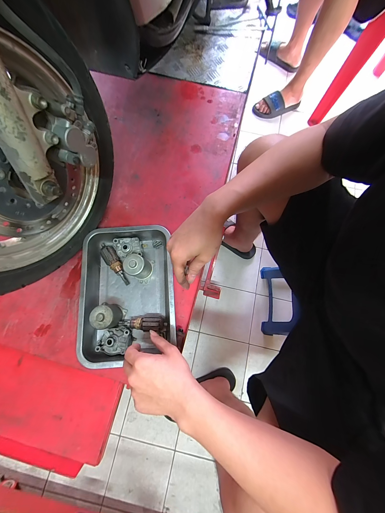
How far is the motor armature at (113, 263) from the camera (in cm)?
48.9
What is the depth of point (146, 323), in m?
0.436
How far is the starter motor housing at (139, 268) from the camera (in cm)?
46.3
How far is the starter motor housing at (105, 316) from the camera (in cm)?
44.0
